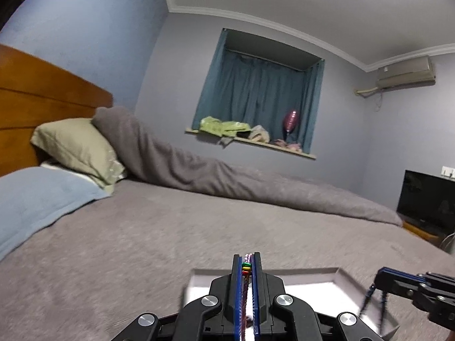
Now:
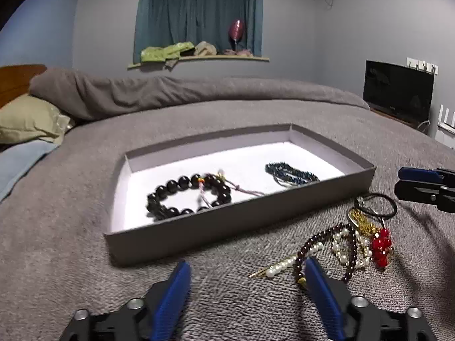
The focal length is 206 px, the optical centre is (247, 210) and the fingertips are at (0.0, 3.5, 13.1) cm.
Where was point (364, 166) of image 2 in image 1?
[392, 323]
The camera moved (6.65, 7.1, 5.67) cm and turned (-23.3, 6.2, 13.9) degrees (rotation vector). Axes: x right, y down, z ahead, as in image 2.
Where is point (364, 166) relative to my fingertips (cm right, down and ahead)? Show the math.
In image 1: (392, 323)
Lens distortion: too large to triangulate
Depth ≈ 23.3 cm
Right of the camera ≈ 15.3 cm
Down from the camera ≈ -5.8 cm
Offset = (right, down, depth) - fingertips = (15.3, -5.8, 23.3) - (0.0, 3.5, 13.1) = (15.3, -9.3, 10.2) cm
Would closing now pinch that exact spot? no
